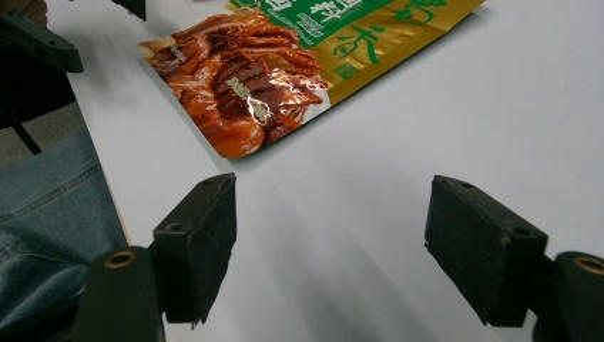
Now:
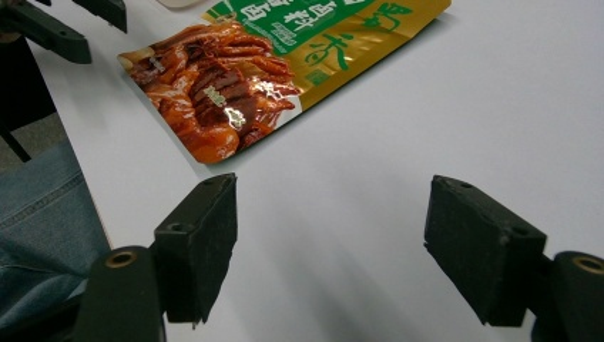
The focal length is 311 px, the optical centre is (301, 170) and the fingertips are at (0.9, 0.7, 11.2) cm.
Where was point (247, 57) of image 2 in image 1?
[272, 48]
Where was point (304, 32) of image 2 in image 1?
[331, 23]
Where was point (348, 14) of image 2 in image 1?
[378, 6]
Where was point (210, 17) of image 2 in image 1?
[233, 7]
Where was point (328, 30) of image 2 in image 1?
[357, 22]
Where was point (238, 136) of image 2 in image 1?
[263, 130]
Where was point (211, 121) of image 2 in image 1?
[234, 114]
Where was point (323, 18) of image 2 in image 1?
[351, 10]
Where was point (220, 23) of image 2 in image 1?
[243, 13]
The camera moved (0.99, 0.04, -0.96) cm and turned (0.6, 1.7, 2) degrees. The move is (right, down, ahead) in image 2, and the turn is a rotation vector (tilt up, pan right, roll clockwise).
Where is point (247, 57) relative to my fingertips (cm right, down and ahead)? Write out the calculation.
In image 1: (272, 48)
Lens distortion: small
Corrected for the turn = (272, 48) rotated by (-0.6, -1.7, -2) degrees = (259, 53)
Disparity in x = 259 - 247 = 12 px
Pixels from centre = 259 - 301 = -42 px
Depth = (focal length × move right - pixels from centre × move ahead) / disparity = (311 × 0.99 - (-42) × (-0.96)) / 12 = (307.89 - 40.32) / 12 = 267.57 / 12 = 22.3 cm
Right of the camera = (x - centre x) × depth / focal length = (247 - 301) × 22.3 / 311 = -3.9 cm
Down from the camera = (y - centre y) × depth / focal length = (57 - 170) × 22.3 / 311 = -8.1 cm
Offset = (right, down, depth) - fingertips = (-3.9, -8.1, 22.3) - (0.9, 0.7, 11.2) = (-4.8, -8.8, 11.1) cm
Would the fingertips close on that exact spot? no
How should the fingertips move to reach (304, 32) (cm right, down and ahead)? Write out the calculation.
In image 1: (331, 23)
Lens distortion: small
Corrected for the turn = (331, 23) rotated by (-0.6, -1.7, -2) degrees = (317, 26)
Disparity in x = 317 - 304 = 13 px
Pixels from centre = 317 - 301 = 16 px
Depth = (focal length × move right - pixels from centre × move ahead) / disparity = (311 × 0.99 - 16 × (-0.96)) / 13 = (307.89 - (-15.36)) / 13 = 323.25 / 13 = 24.9 cm
Right of the camera = (x - centre x) × depth / focal length = (304 - 301) × 24.9 / 311 = 0.2 cm
Down from the camera = (y - centre y) × depth / focal length = (32 - 170) × 24.9 / 311 = -11.0 cm
Offset = (right, down, depth) - fingertips = (0.2, -11.0, 24.9) - (0.9, 0.7, 11.2) = (-0.7, -11.7, 13.7) cm
Would the fingertips close on that exact spot? no
